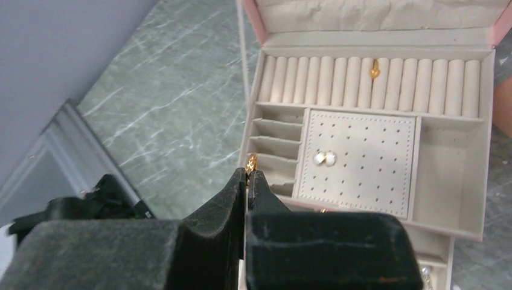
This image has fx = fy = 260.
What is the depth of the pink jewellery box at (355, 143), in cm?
23.9
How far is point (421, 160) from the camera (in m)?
0.268
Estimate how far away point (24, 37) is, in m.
0.403
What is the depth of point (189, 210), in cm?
39.3
